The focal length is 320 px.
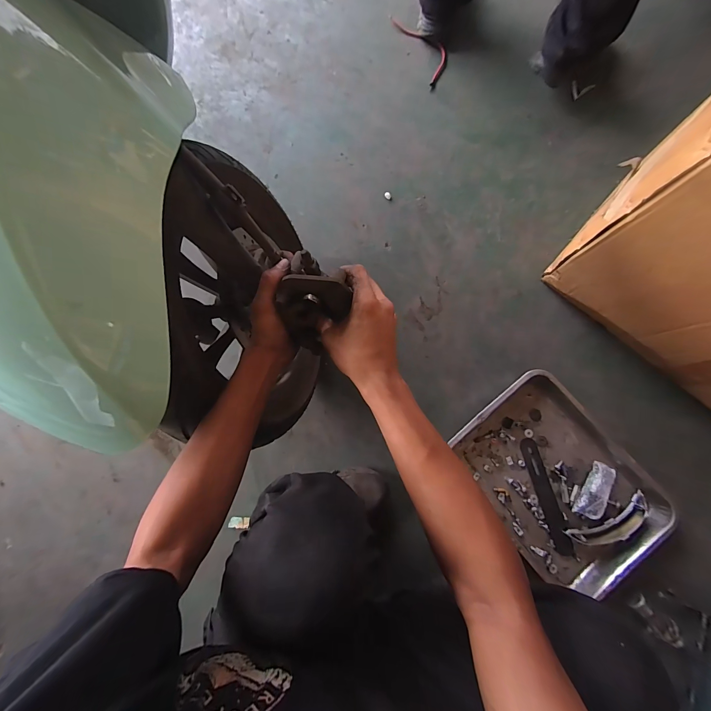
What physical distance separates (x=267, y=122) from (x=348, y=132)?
0.683 ft

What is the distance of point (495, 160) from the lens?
0.77 metres

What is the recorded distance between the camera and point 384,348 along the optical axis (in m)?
0.35

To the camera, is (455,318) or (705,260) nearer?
(705,260)

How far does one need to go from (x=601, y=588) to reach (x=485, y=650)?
0.53 meters

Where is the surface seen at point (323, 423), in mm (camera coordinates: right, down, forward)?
(-71, 151, 714)

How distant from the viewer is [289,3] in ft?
2.81

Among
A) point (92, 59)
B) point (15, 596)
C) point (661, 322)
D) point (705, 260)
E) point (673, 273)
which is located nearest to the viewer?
point (92, 59)

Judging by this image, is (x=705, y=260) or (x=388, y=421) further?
(x=705, y=260)

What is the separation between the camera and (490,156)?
0.77 metres

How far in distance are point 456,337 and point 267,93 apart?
78.0cm

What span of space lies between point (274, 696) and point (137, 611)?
12.3 cm

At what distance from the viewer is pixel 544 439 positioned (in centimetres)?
68.3

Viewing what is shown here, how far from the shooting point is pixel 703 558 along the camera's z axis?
677 mm

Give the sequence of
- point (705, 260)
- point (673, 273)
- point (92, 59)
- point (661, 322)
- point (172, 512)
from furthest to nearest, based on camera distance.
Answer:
1. point (661, 322)
2. point (673, 273)
3. point (705, 260)
4. point (172, 512)
5. point (92, 59)

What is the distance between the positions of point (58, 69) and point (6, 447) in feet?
2.75

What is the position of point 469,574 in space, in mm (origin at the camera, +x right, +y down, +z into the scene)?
(106, 203, 300)

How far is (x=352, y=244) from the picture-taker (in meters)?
0.76

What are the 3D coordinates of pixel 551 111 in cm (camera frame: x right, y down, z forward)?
(47.6, -59.2, 78.2)

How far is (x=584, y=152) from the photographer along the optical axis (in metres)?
0.77

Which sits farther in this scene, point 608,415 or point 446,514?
point 608,415

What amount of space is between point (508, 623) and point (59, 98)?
51.5 cm

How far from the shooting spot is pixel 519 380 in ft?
2.21
